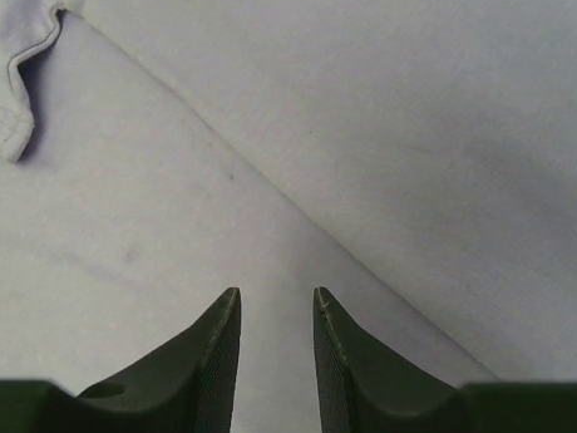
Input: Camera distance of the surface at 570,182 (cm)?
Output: 14 cm.
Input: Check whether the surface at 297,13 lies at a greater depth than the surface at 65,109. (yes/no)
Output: No.
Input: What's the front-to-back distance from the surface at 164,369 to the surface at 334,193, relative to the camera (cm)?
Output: 9 cm.
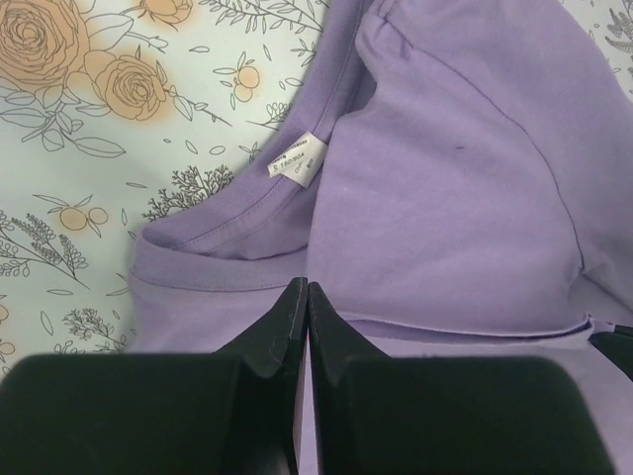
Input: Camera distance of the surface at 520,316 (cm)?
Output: 27 cm.
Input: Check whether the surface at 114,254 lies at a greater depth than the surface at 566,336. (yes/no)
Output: No.
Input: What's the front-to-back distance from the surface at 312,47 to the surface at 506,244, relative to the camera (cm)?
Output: 6 cm.
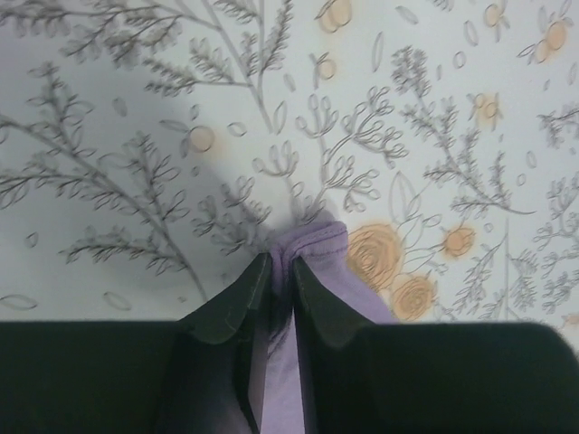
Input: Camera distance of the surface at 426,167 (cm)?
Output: 16 cm.
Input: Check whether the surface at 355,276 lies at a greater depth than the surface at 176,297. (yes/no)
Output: Yes.
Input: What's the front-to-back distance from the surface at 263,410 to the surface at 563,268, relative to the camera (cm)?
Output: 6 cm.
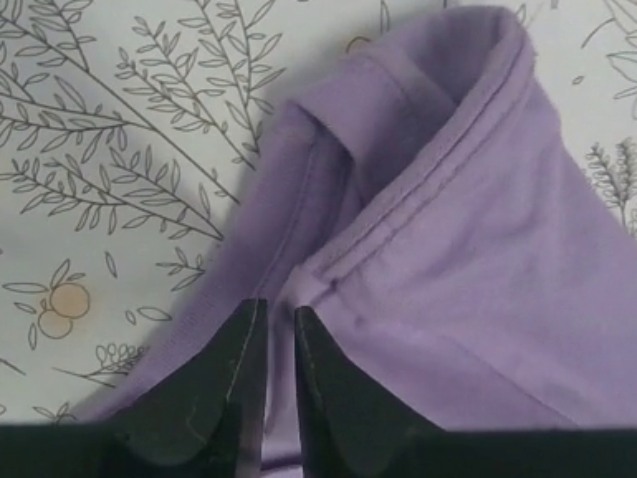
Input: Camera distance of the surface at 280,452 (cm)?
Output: 19 cm.
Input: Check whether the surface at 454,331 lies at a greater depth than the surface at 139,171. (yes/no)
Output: Yes.
